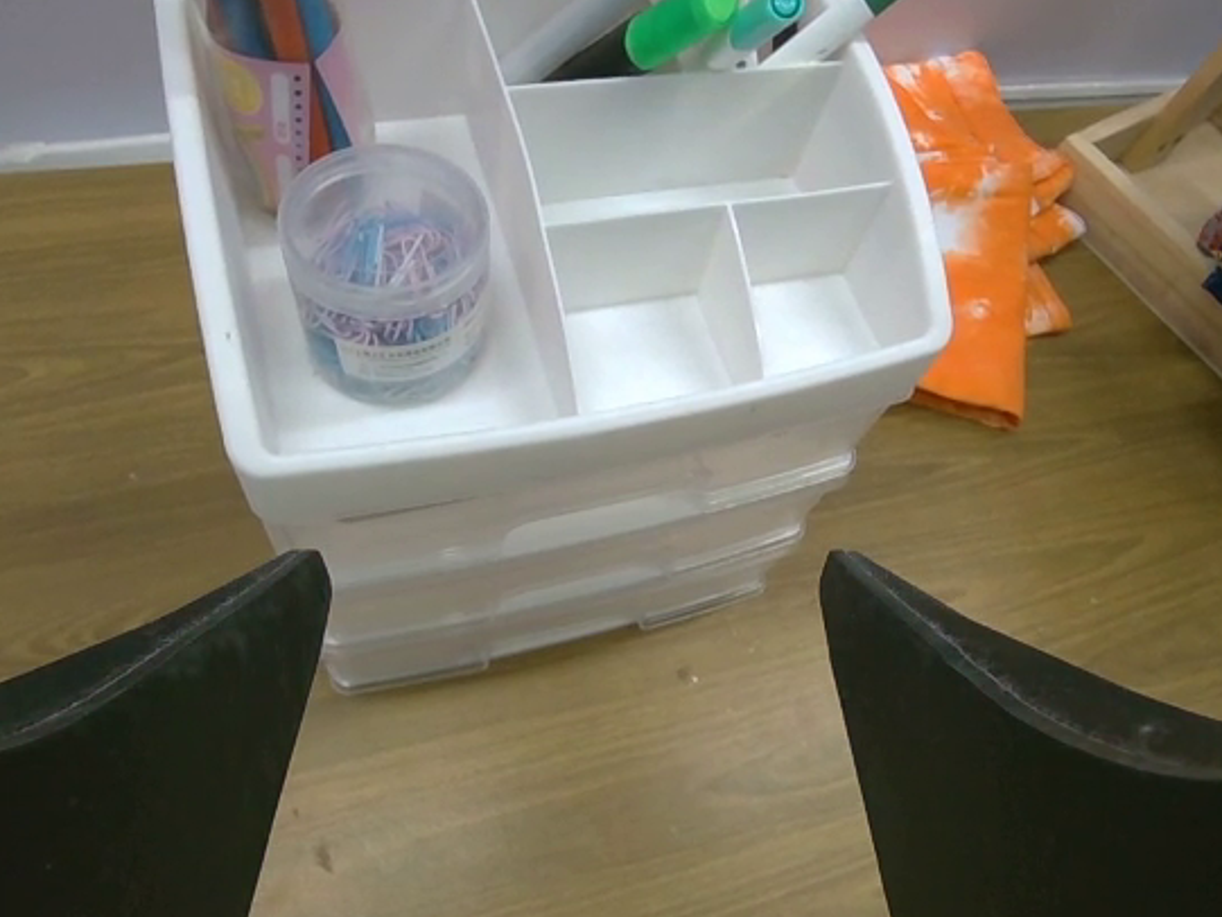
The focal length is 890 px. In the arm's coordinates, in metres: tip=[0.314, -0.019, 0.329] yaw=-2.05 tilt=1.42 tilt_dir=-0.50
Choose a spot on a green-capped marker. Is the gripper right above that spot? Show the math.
Green-capped marker: at (676, 21)
Where the gripper would land: (499, 842)
Error right in the image ≈ 0.030 m
Error up in the image ≈ 0.200 m
Image right, in the arm's axes = (cos(yaw), sin(yaw)) = (cos(-2.05), sin(-2.05)) = (-0.461, -0.887)
Image up, in the arm's axes = (-sin(yaw), cos(yaw)) = (0.887, -0.461)
Move = error right * image right + error up * image up = 0.030 * (-0.461, -0.887) + 0.200 * (0.887, -0.461) = (0.164, -0.119) m
Goal = tip + move = (0.314, -0.019) + (0.164, -0.119) = (0.478, -0.138) m
Distance to move = sqrt(0.164^2 + (-0.119)^2) = 0.203 m
Lined up (within 0.02 m)? 0.203 >= 0.02, so no
